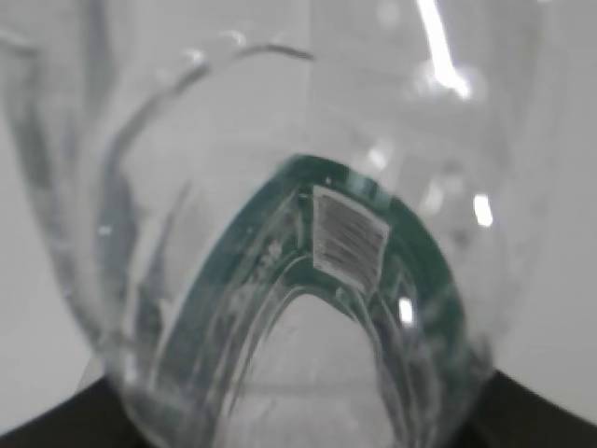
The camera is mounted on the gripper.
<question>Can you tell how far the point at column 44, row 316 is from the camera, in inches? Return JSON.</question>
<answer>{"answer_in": 11.9}</answer>
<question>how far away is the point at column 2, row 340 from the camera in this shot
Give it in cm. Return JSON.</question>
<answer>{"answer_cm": 27.9}</answer>
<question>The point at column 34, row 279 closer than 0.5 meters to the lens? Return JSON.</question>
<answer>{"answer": true}</answer>
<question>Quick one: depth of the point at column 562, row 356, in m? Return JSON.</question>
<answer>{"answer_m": 0.292}</answer>
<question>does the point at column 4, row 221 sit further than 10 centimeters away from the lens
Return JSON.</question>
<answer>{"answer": true}</answer>
